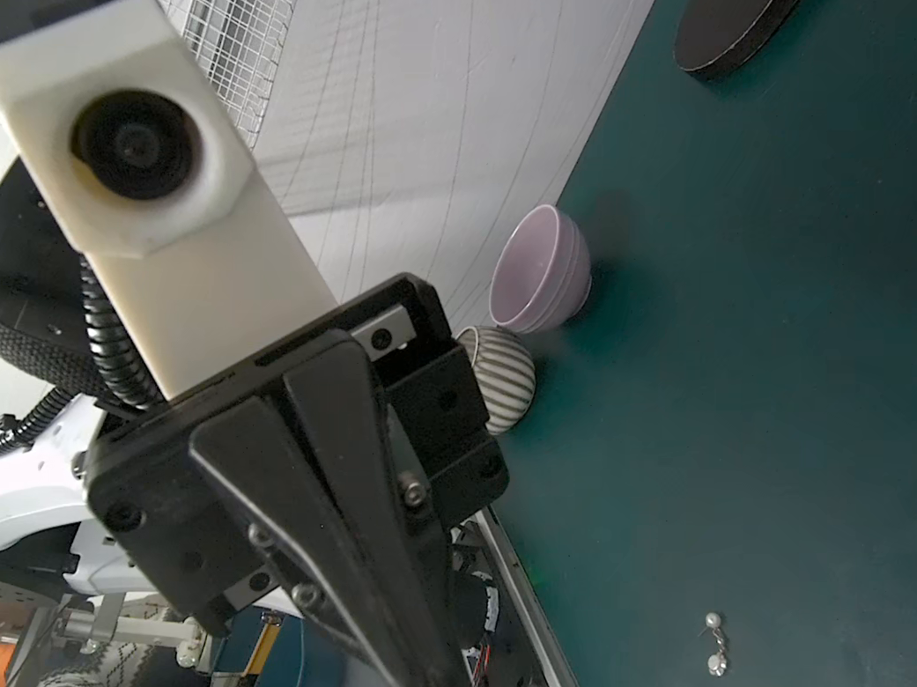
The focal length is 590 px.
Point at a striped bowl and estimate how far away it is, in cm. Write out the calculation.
Pixel: (501, 373)
Edges: (487, 327), (519, 421)
Span in pixels = sqrt((519 - 487)^2 + (421 - 327)^2) = 99 px
Physical span ≈ 8.7 cm
Distance from the camera = focal length * physical span / span in pixels = 590 * 8.7 / 99 = 51.8 cm
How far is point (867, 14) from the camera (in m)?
0.375
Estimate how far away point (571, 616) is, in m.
0.438
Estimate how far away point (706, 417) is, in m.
0.386
